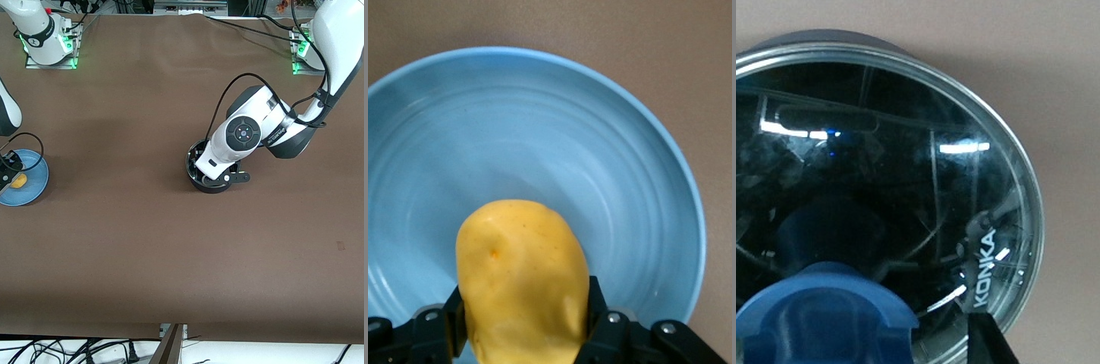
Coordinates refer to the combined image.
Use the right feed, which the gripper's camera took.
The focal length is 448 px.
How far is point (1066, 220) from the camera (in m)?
0.280
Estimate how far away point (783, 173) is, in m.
0.182
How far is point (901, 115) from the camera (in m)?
0.177
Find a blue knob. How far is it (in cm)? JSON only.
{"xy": [822, 332], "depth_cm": 13.9}
